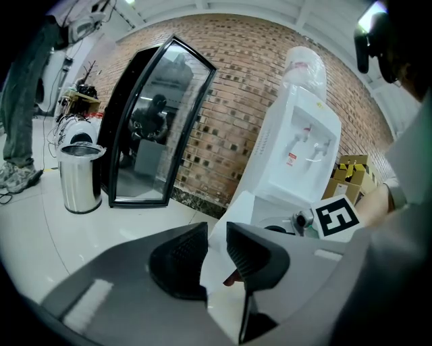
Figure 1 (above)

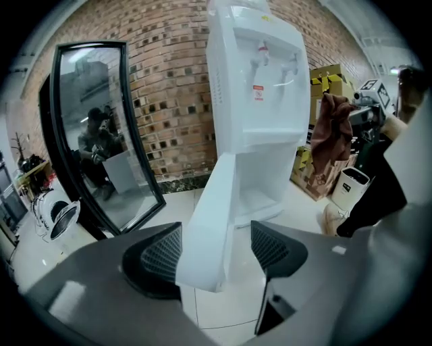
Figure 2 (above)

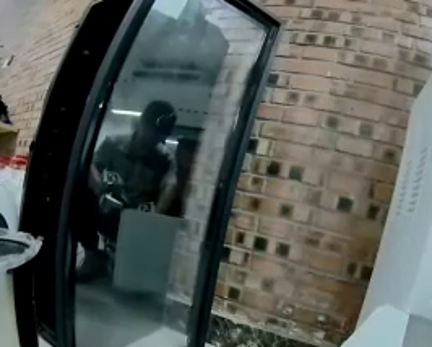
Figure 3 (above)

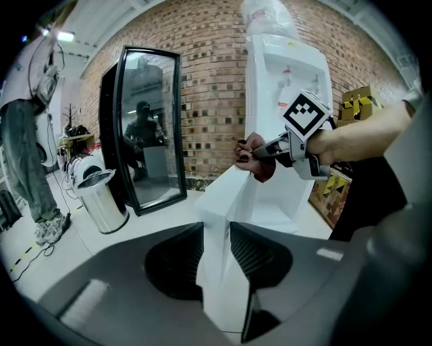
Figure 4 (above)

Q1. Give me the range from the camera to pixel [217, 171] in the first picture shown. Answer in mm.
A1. 748 mm

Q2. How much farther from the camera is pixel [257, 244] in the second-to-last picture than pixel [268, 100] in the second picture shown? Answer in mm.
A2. 496 mm

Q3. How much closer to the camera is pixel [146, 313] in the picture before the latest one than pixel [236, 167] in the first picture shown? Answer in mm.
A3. 132 mm

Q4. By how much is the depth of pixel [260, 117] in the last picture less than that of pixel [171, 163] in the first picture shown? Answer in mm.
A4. 338 mm

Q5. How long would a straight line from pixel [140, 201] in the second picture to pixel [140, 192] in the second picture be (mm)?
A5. 57 mm

